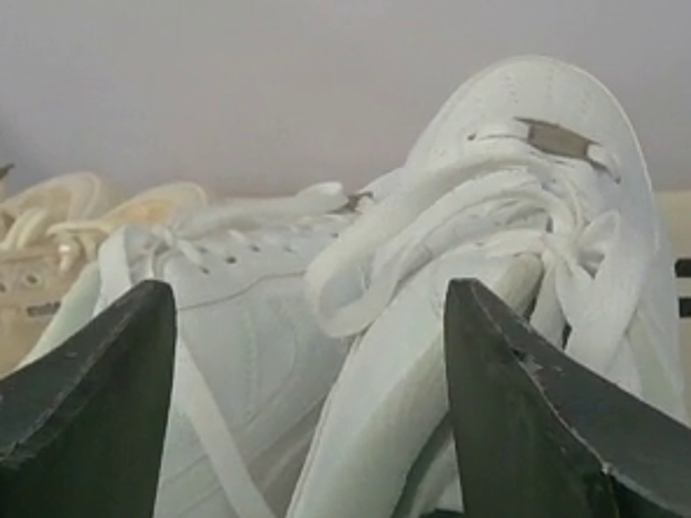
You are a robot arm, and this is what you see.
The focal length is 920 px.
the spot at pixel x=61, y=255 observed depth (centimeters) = 40
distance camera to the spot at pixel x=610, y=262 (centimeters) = 21
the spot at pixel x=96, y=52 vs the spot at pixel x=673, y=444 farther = spot at pixel x=96, y=52
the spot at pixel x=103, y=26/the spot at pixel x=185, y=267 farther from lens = spot at pixel x=103, y=26
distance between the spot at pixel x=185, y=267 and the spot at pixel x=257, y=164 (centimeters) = 28
